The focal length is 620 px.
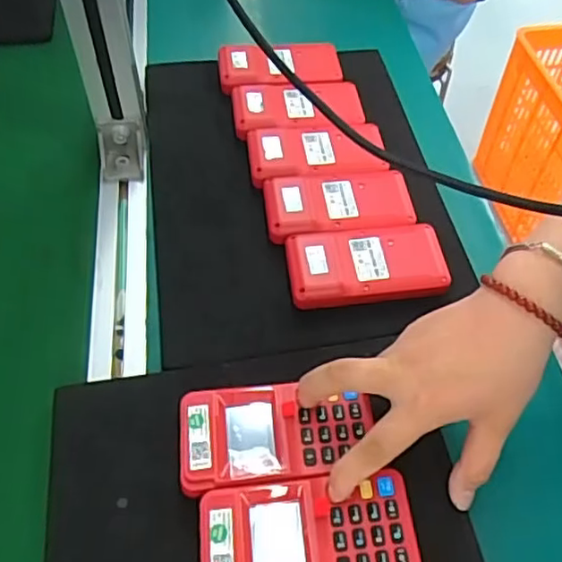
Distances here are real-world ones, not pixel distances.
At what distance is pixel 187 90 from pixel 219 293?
243 millimetres

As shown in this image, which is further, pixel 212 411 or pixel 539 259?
pixel 212 411

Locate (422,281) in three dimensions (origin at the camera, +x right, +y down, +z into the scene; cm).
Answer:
(10.9, 0.0, 46.8)

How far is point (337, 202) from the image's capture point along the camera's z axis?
0.51 metres

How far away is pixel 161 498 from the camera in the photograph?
1.317 feet

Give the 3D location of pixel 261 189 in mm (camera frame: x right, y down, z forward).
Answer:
(-16, -79, 526)

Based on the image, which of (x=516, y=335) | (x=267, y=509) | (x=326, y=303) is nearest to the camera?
(x=516, y=335)

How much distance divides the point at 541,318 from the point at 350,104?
1.056 ft

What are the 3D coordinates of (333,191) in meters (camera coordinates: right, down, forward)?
(0.044, -0.076, 0.514)

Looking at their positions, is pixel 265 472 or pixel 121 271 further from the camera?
pixel 121 271

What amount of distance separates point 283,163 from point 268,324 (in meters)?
0.15

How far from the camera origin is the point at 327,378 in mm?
378

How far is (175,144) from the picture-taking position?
0.58m

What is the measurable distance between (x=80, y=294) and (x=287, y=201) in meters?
0.20

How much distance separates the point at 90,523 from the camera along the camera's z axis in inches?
15.31

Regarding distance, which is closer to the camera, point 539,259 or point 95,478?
point 539,259

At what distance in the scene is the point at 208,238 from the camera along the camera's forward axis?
1.691ft

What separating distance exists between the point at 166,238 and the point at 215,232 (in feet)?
0.13

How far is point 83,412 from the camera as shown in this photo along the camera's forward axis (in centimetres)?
42.5

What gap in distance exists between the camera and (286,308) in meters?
0.47

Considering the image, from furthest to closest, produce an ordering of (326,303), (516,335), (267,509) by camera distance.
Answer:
(326,303) → (267,509) → (516,335)

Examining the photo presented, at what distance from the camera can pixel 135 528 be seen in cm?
39.1

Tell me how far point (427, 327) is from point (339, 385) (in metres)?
0.06
